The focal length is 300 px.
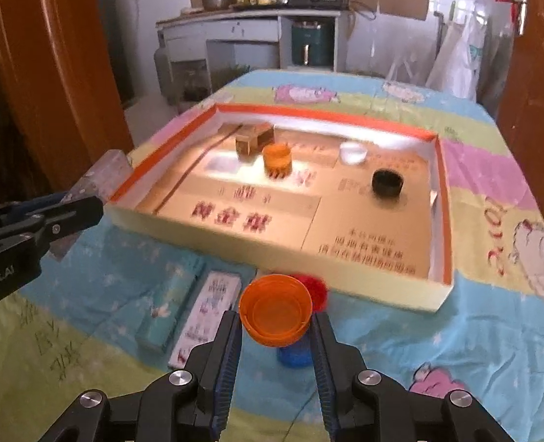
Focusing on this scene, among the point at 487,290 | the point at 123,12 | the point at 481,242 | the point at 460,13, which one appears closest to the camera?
the point at 487,290

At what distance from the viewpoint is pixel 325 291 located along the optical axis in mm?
194

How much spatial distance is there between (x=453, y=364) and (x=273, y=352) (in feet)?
0.394

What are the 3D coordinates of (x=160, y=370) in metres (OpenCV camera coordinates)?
(-0.073, 0.096, 0.170)

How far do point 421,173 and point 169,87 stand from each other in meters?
2.253

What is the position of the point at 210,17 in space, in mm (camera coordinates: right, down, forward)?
(-374, -1246, 1513)

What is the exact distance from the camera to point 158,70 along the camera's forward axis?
82.90 inches

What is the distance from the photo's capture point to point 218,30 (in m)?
1.576

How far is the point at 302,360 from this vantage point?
16.6 cm

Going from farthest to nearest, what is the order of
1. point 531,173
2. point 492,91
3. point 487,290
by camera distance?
point 492,91, point 531,173, point 487,290

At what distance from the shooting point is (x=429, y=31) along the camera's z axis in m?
1.519

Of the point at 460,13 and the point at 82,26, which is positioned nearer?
the point at 82,26

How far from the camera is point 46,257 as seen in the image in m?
0.247

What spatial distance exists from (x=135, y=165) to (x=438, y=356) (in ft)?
1.231

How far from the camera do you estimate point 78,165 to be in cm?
31.9

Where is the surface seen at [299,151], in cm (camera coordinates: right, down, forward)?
(3.2, -8.0, 34.2)

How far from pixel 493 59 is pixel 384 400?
180.7 cm

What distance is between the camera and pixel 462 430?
0.045 m

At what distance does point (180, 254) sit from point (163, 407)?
0.189 metres

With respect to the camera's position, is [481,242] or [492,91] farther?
[492,91]

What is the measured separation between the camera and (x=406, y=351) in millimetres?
166

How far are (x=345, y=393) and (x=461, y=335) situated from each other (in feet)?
0.509

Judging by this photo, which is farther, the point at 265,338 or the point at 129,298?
the point at 129,298
